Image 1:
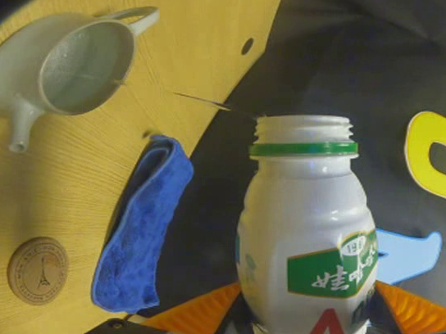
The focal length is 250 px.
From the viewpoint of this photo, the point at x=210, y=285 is 48.3 cm away.
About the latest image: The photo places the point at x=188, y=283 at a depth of 48.6 cm.
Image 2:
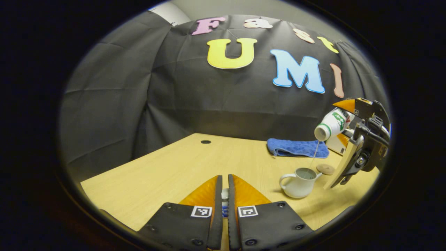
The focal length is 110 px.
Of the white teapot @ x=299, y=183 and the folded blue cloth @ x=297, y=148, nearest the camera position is the white teapot.
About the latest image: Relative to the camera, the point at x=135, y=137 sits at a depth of 66.7 cm.
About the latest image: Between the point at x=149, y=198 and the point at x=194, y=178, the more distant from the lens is the point at x=194, y=178.
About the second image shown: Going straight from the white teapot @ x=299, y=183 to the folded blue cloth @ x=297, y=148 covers 35.6 cm.
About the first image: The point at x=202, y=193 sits 53.6 cm from the camera.
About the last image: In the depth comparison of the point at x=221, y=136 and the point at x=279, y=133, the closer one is the point at x=279, y=133.
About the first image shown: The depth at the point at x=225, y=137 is 57.0 cm.
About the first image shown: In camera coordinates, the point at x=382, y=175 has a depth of 47.9 cm.
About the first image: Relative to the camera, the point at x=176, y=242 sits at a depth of 51.6 cm.
